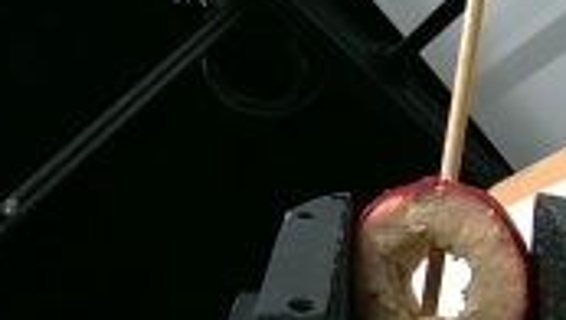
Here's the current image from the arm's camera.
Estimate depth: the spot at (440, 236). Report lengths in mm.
about 107 millimetres
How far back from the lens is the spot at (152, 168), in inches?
about 53.1 inches
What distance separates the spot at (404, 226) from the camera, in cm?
about 10.8 centimetres
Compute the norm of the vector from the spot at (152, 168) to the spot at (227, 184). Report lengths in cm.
about 14.6 centimetres
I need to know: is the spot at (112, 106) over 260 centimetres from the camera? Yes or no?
no
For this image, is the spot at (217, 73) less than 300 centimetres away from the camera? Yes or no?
yes
